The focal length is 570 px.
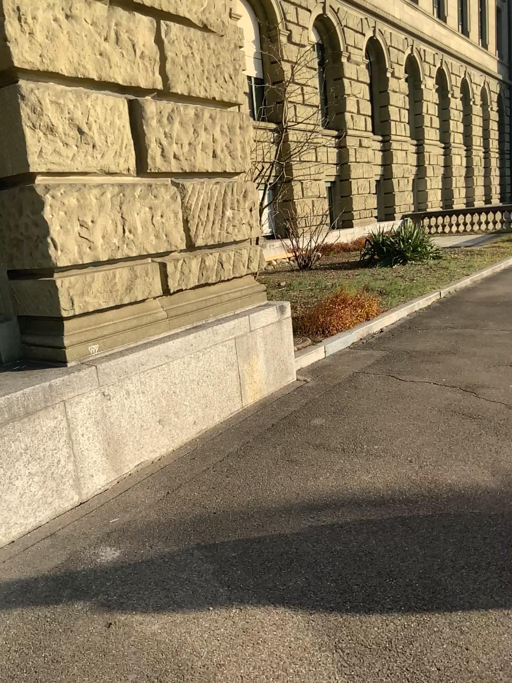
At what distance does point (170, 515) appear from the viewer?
289cm

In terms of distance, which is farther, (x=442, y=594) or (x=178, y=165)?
(x=178, y=165)

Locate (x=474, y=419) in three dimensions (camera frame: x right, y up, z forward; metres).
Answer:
(1.46, -0.56, 3.76)

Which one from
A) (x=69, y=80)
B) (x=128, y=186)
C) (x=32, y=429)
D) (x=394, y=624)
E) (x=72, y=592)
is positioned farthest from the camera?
(x=128, y=186)

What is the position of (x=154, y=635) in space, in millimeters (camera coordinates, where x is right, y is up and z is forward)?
(-368, -1105, 2078)

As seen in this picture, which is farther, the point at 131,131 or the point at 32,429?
the point at 131,131

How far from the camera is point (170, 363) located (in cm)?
366

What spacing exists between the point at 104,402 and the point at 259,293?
1789mm

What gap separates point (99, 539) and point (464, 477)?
1.91m

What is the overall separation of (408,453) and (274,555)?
3.97 ft

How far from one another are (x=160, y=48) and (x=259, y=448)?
2.64 metres

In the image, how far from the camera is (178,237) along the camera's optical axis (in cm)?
387

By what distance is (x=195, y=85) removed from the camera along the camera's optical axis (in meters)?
3.92

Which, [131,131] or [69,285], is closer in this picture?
[69,285]

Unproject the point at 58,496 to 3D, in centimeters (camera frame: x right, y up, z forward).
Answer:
(-104, -86, 299)

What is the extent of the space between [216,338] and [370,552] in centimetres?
197

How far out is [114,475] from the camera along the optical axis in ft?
10.8

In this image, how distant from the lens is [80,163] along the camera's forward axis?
320 cm

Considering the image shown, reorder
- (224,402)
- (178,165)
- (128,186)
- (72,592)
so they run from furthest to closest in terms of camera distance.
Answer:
(224,402), (178,165), (128,186), (72,592)

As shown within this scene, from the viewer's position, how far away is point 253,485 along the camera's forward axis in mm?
3123

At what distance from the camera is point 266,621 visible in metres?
2.10

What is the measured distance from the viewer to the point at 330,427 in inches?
151

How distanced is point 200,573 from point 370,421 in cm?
182
